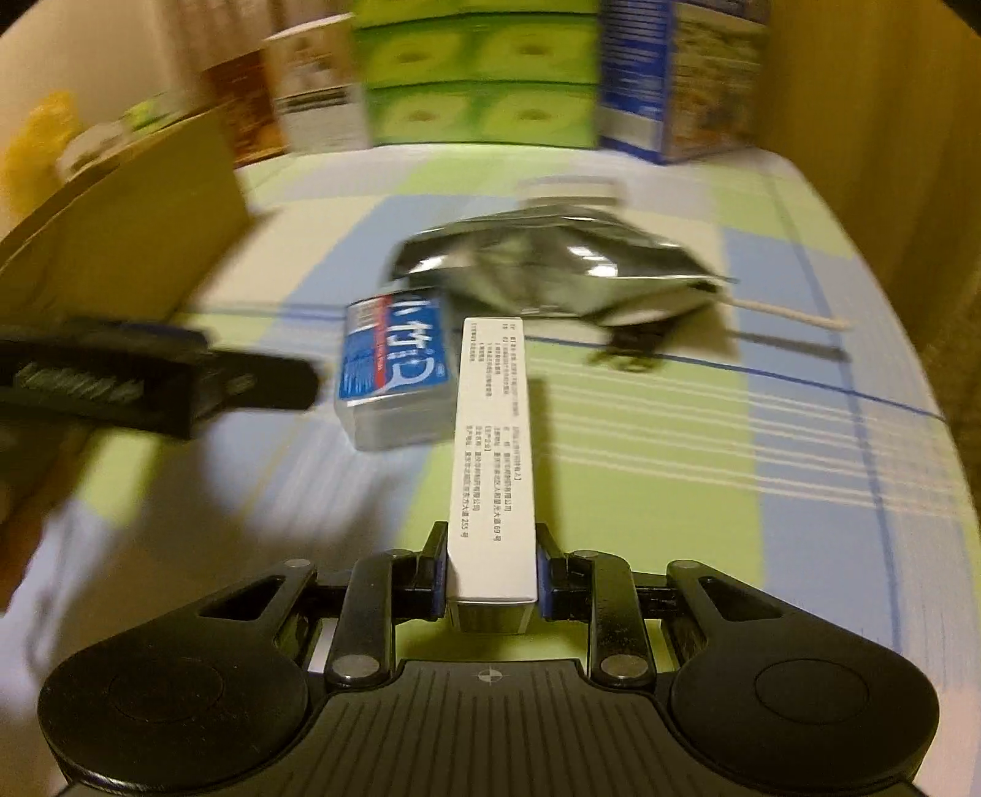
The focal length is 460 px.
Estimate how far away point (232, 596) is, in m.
0.072
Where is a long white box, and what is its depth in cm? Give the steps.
Position in the image: (494, 460)
Edge pixels: (452, 475), (533, 475)
Size in pixels = 533 - 452 = 81 px
True size ~ 2.4 cm
Depth = focal length * true size / size in pixels = 460 * 2.4 / 81 = 13.6 cm
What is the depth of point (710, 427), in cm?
20.2
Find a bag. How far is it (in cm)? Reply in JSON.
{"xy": [552, 270], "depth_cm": 22.6}
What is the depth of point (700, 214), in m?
0.330
